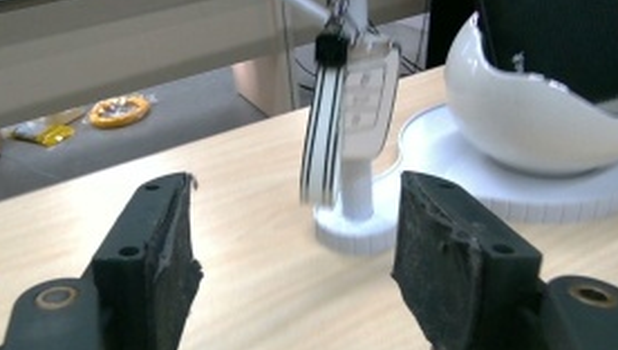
1. Distance of the white key fob seen at x=350, y=117 from the lens in millimetres? Tell me briefly.
It's roughly 277 mm from the lens.
2. Checking: how far is the surface at x=191, y=72 from my camera right now in millimetres? Tell me briefly.
Close to 1636 mm.
3. How far is the surface at x=247, y=12 from me, looking through this camera in millimetres? Tell me briefly.
Around 1633 mm.
4. Calculate the distance from the bowl seen at x=556, y=117 to the white key fob seen at x=350, y=117. In millimetres, please. Tell me briefly.
approx 118 mm
5. whether the surface at x=276, y=7 is farther from the viewer than the bowl seen at x=556, y=117
Reply YES or NO.
YES
6. Please report the distance between the lens and the surface at x=350, y=254. In millimetres, please. Tell me briefly.
About 309 mm.
7. Give me the depth of the surface at x=352, y=144. In millimetres, please. Tell me briefly.
It's 286 mm away.
